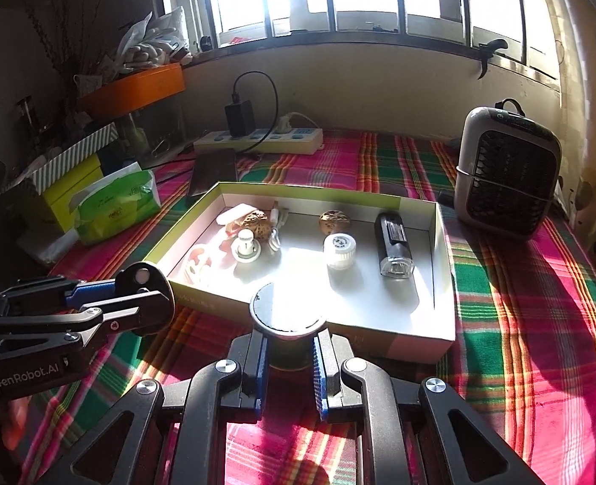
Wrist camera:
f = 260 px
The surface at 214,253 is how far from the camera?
Somewhere near 0.251 meters.
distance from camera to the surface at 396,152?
0.415 meters or so.
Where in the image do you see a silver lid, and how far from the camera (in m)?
287,310, 0.104 meters
